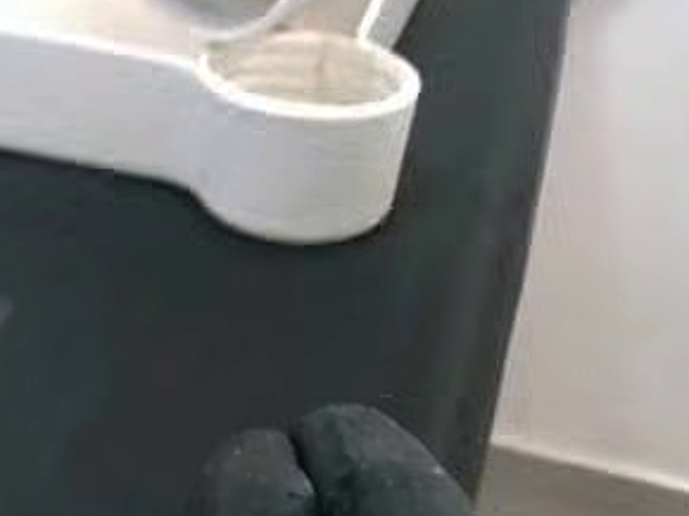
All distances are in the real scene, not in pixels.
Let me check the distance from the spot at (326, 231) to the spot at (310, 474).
Approximately 19.2 cm.

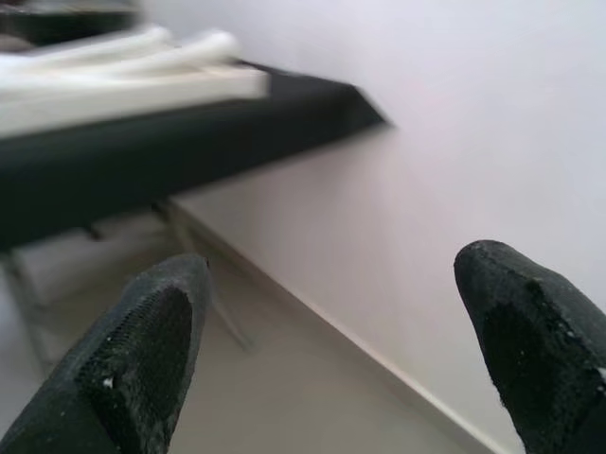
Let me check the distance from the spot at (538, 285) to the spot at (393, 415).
Approximately 90.0 cm.

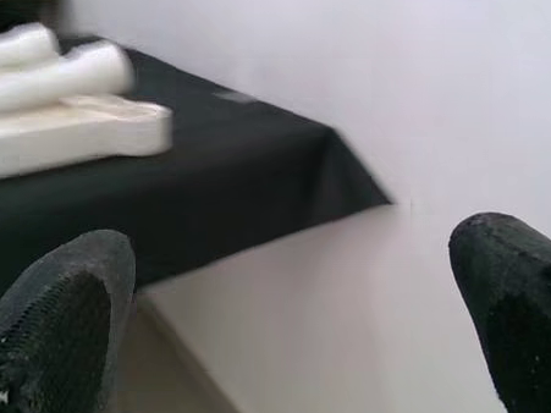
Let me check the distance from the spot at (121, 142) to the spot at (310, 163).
Approximately 16.9 cm.

